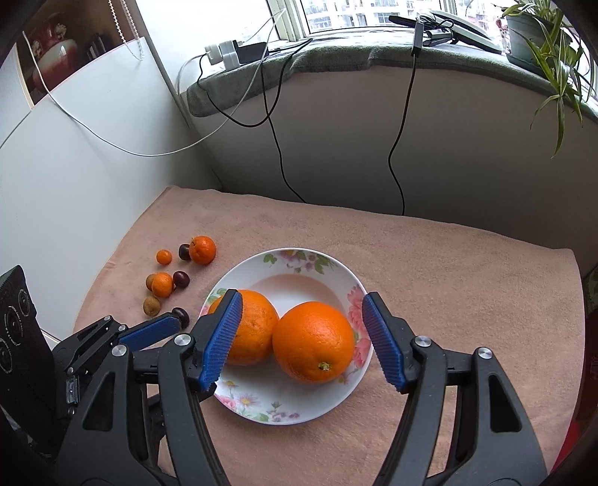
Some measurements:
What's the distance to the pink cloth near <448, 269> from the camera position?
8.5 inches
Can you tell if the white floral plate near <284, 408> is more than 10 inches away from the camera? (Y/N)
N
the depth at the surface at <433, 309>?
7.7 inches
How far back from the lens is the surface at <276, 294>?
9.7 inches
Check which of the surface at <188, 359> and the surface at <360, 44> is farther from the camera.
the surface at <360, 44>
Given the surface at <355, 321> and the surface at <303, 221>, return the one closer to the camera.
the surface at <355, 321>
Give an estimate of the distance between the white floral plate near <284, 408> and the pink cloth near <448, 269>.
8.5 inches
